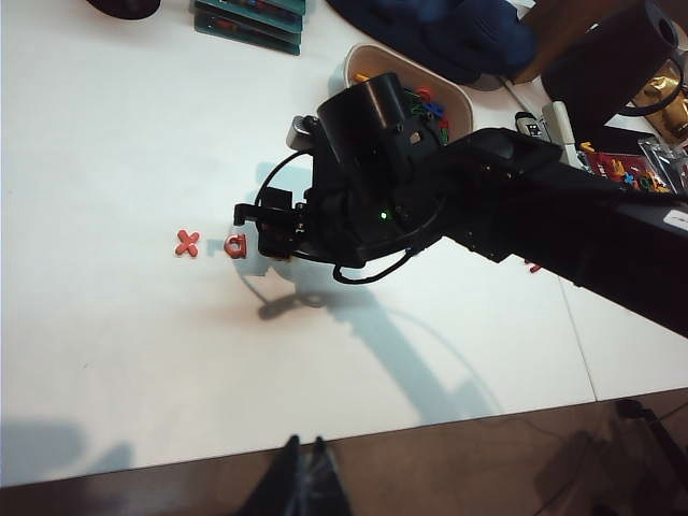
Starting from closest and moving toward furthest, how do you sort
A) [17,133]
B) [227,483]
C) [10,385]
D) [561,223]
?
[561,223]
[10,385]
[17,133]
[227,483]

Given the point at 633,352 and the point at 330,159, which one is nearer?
the point at 330,159

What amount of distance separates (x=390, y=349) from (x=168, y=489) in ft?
2.50

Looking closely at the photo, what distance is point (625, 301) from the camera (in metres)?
0.24

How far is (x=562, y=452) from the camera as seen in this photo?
147.8cm

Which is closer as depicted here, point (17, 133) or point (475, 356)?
point (17, 133)

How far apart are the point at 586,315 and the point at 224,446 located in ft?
1.65

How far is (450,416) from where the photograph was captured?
520mm

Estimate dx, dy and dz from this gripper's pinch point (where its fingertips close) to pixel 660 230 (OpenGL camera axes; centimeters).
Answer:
(14.9, 5.1, -12.8)

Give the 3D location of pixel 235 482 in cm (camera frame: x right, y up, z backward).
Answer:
(-25.8, -49.1, -108.1)

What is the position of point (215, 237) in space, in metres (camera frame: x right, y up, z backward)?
(-0.137, 0.022, -0.486)

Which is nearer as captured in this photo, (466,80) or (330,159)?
(330,159)

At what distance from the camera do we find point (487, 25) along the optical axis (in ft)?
2.19

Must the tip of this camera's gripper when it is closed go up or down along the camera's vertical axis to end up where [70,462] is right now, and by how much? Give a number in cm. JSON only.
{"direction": "down", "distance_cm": 11.5}

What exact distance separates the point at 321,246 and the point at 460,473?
1.13m

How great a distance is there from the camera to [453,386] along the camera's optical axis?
53.5cm

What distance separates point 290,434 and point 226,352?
95 millimetres

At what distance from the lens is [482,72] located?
718 mm

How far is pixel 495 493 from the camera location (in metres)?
1.33

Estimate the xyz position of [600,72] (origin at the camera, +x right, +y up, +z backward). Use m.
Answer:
(0.396, 0.299, -0.785)

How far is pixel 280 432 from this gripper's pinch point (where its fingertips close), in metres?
0.37

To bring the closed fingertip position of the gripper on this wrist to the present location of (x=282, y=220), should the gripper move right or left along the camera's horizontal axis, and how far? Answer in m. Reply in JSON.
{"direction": "left", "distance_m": 0.050}

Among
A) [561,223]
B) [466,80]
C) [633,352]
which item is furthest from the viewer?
[466,80]

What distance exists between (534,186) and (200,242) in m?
0.33

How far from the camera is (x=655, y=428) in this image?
1616 mm

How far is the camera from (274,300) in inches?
19.16

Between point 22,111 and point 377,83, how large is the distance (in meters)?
0.35
